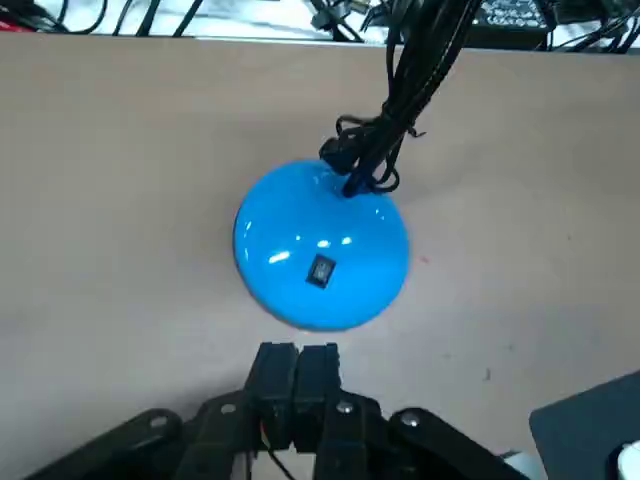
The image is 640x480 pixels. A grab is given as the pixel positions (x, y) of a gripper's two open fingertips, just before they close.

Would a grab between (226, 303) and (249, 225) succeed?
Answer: No

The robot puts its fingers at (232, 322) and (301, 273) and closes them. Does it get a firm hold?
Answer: No

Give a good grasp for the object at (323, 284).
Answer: [[291, 267], [338, 287]]

